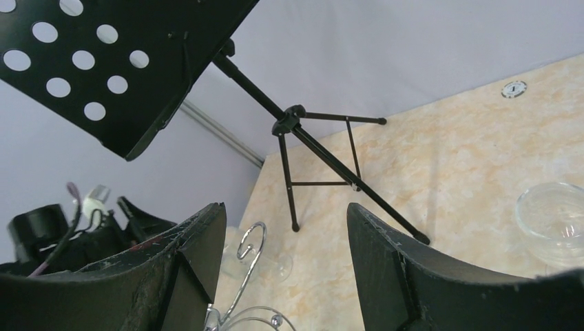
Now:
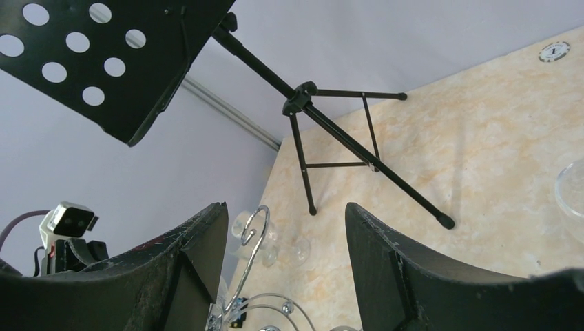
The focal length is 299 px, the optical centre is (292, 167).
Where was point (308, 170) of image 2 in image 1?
[293, 187]
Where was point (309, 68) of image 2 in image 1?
[297, 91]
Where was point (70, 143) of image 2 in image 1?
[52, 153]
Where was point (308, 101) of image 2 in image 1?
[297, 123]
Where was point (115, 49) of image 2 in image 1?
[119, 68]
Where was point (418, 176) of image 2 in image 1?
[396, 196]
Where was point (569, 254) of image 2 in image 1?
[528, 269]
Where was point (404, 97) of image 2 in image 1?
[384, 122]
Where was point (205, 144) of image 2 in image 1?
[190, 159]
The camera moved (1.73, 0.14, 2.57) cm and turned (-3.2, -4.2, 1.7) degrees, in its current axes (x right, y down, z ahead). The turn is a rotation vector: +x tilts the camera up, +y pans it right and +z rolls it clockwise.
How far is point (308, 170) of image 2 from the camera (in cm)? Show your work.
Match in image 1: (293, 187)
Lens distortion: small
With the camera's turn undone = (293, 187) rotated by (3.2, 4.2, -1.7) degrees = (315, 170)
Parallax in x = 315 − 308 = 7 px, too small to triangulate
Estimated depth ≈ 86.7 cm
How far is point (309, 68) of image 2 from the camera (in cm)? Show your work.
Match in image 1: (297, 91)
Lens distortion: small
With the camera's turn undone = (297, 91) rotated by (3.2, 4.2, -1.7) degrees = (317, 72)
Parallax in x = 317 − 309 = 8 px, too small to triangulate
Estimated depth ≈ 76.3 cm
